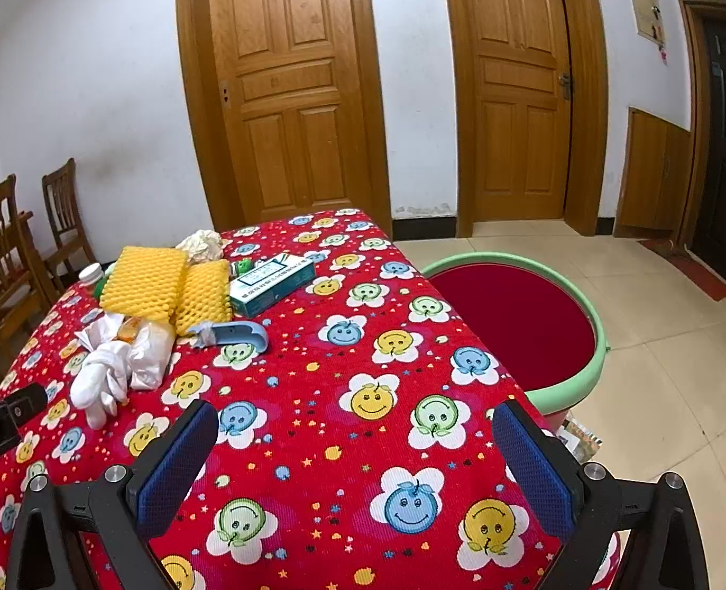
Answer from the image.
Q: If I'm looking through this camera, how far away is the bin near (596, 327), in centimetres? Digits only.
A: 27.1
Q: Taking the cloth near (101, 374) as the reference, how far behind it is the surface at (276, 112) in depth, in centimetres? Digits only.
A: 136.0
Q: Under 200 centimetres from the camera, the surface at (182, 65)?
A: yes
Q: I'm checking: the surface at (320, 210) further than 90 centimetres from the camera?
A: yes
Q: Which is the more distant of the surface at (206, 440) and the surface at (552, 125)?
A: surface at (552, 125)
